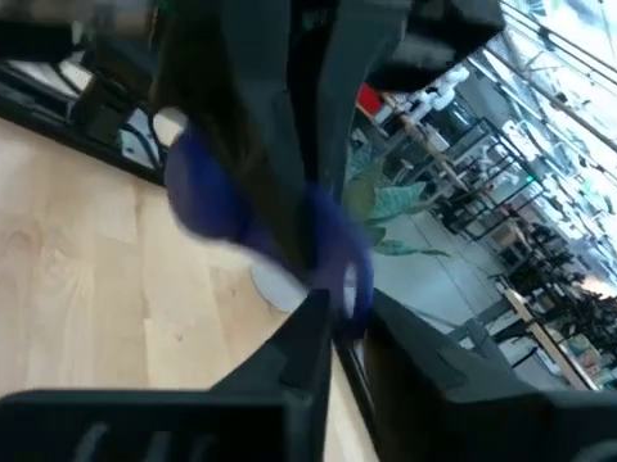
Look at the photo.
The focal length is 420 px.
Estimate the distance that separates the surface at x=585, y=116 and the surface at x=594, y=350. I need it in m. 3.1 metres
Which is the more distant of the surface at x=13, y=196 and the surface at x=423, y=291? the surface at x=423, y=291
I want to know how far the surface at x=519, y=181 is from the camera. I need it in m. 4.8 metres
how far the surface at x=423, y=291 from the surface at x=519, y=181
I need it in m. 2.0 metres
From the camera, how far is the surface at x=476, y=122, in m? 4.9 metres
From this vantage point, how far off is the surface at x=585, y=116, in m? 4.4 metres
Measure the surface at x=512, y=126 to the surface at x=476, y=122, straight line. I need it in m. 0.4 metres
